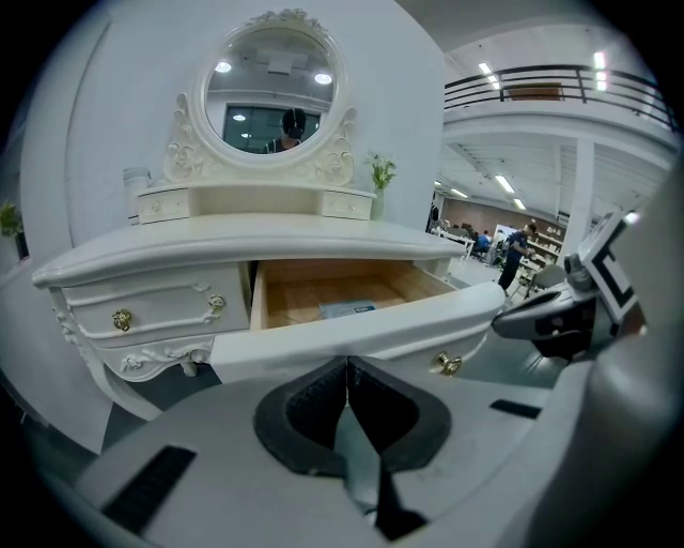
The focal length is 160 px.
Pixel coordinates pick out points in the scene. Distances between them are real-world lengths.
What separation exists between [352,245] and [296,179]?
16.84 inches

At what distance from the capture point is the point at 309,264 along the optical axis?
1.163ft

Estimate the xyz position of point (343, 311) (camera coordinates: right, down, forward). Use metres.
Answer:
(0.001, 0.068, 0.285)

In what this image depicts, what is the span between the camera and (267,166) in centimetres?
42.9

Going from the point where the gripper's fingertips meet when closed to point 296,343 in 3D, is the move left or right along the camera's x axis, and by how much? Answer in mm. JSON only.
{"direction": "left", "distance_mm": 39}

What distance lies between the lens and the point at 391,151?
587 millimetres

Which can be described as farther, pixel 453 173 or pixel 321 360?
pixel 453 173

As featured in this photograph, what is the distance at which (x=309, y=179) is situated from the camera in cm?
50.2

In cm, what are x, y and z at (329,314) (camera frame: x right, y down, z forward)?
(-2.3, 6.9, 27.4)

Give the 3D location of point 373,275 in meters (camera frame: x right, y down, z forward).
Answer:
(0.085, 0.003, 0.444)

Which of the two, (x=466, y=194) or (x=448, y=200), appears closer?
(x=466, y=194)

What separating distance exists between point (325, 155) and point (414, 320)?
23.29 inches

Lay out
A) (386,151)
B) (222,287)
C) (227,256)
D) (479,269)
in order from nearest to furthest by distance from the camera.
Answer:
1. (227,256)
2. (222,287)
3. (386,151)
4. (479,269)

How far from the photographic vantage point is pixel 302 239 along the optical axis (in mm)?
196

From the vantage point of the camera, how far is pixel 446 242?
0.344 meters

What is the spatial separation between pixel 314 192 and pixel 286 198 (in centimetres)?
9.0

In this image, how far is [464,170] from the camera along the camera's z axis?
317.0 centimetres

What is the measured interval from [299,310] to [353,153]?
593 mm

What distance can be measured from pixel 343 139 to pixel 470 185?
5.341 m

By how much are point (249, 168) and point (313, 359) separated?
0.571 meters

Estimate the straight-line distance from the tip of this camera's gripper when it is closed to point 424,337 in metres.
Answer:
0.065

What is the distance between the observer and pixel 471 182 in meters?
3.484

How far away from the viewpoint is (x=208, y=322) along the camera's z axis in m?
0.195

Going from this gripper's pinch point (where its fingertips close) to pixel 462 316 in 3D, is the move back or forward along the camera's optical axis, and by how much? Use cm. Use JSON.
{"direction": "forward", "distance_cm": 2.4}

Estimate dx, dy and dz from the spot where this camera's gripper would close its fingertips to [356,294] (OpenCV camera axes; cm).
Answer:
(2.1, -0.9, 23.6)

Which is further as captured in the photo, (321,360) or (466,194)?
(466,194)

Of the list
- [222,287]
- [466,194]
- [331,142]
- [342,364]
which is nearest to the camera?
[342,364]
